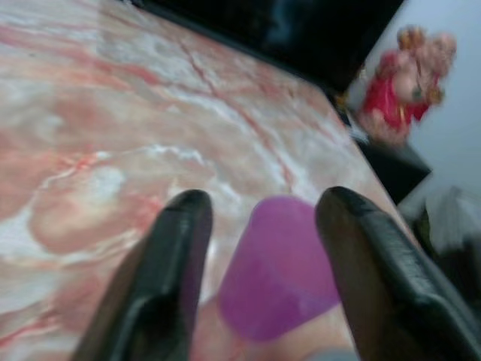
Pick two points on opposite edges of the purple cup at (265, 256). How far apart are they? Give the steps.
Physical size ≈ 7.5 cm
Endpoints: (253, 211), (287, 331)
Apparent size = sqrt((287 - 253)^2 + (331 - 211)^2) = 125 px
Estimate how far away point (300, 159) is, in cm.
45.0
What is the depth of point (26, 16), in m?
0.445
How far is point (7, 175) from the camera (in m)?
0.226
